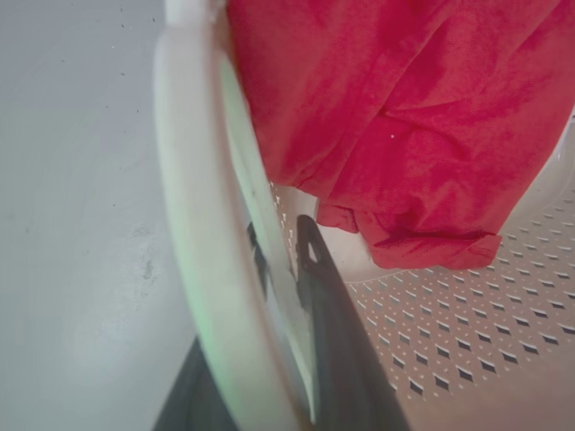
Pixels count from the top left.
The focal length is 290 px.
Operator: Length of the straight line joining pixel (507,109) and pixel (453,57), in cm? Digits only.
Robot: 5.5
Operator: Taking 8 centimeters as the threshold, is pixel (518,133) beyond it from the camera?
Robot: yes
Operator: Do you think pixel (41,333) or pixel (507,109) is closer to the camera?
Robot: pixel (507,109)
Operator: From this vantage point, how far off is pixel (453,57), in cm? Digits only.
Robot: 15.8
